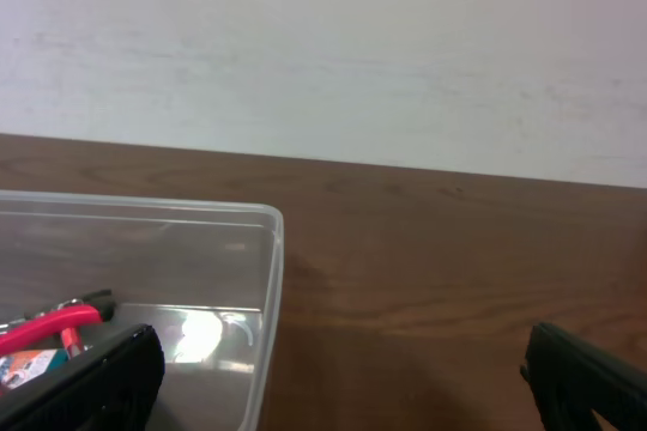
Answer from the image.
**Test item: indicate whether the container at (x=187, y=255) is located left or right of the gripper.**
left

**Please say if the red pliers at (x=74, y=316) is on the left or right of the tool.**
left

**tcp to the red pliers at (x=74, y=316) along the approach axis, how far**
approx. 5.4 inches

**Along the gripper's pointing direction, would the container at (x=187, y=255) lie beyond a 17 inches advance? Reply YES or NO.**
NO

